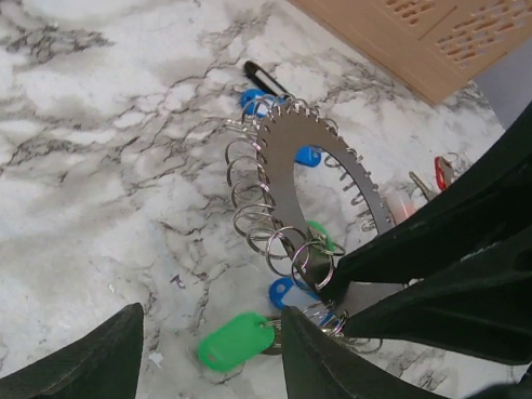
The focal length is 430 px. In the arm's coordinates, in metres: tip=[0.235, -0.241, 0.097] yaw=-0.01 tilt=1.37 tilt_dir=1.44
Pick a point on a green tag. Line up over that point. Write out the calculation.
Green tag: pixel (240, 340)
Where the gripper would land: (135, 363)
Gap right in the image: about 0.042 m
Gap up in the image: about 0.009 m
Image right, in the arm's axes = (cos(yaw), sin(yaw)) = (cos(-0.01), sin(-0.01)) = (1.000, -0.010)
Image up, in the arm's axes = (-sin(yaw), cos(yaw)) = (0.010, 1.000)
Move = gap right * image right + gap up * image up = 0.042 * (1.000, -0.010) + 0.009 * (0.010, 1.000) = (0.042, 0.009) m
New position = tip + move = (0.235, -0.241) + (0.042, 0.009) = (0.277, -0.232) m
Distance to move = sqrt(0.042^2 + 0.009^2) = 0.043 m
Lined up already (within 0.02 m)? 0.043 >= 0.02, so no
